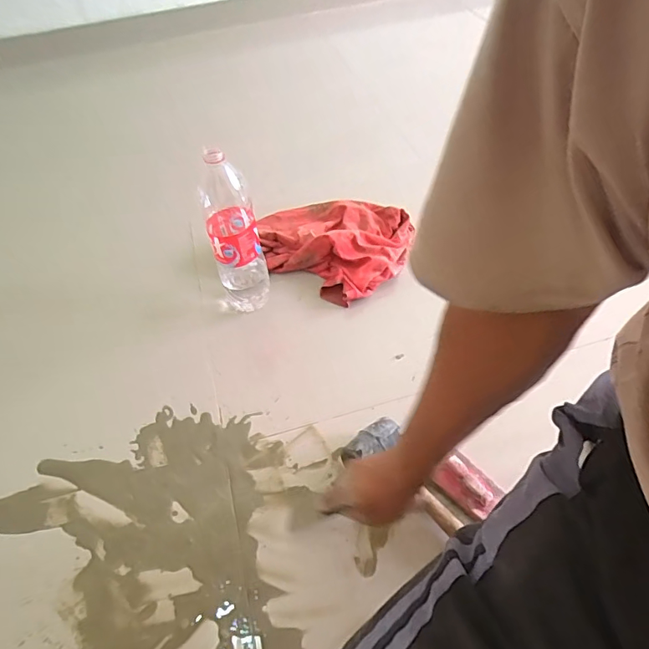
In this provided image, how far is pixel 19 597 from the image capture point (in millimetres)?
622

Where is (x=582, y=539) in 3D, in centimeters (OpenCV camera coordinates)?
(16.8, 14.0, 31.3)

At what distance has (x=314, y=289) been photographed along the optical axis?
0.949 meters

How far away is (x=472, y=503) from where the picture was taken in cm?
64.1

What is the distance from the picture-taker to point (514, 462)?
2.203ft

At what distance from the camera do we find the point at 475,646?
314 mm

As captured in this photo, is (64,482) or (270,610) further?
(64,482)

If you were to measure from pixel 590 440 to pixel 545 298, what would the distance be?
0.125 m

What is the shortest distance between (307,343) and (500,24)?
703 millimetres

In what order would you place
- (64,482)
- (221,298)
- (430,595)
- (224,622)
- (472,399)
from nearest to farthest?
1. (430,595)
2. (472,399)
3. (224,622)
4. (64,482)
5. (221,298)

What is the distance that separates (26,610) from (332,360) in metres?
0.546

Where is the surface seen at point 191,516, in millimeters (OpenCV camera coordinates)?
(-188, 270, 675)

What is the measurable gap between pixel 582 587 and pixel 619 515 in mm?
51

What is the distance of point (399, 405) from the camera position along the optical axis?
2.535 feet

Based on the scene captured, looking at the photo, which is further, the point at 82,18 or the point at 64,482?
the point at 82,18

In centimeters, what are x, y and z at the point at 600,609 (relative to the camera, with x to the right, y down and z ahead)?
(17.1, 17.6, 29.6)

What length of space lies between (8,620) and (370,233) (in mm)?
823

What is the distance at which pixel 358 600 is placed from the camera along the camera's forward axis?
59.8 cm

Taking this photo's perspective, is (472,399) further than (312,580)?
No

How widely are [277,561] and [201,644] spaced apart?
124 mm

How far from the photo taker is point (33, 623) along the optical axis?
60.2 cm

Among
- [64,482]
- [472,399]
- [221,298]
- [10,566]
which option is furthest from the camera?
[221,298]

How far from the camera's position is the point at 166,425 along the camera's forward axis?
775mm
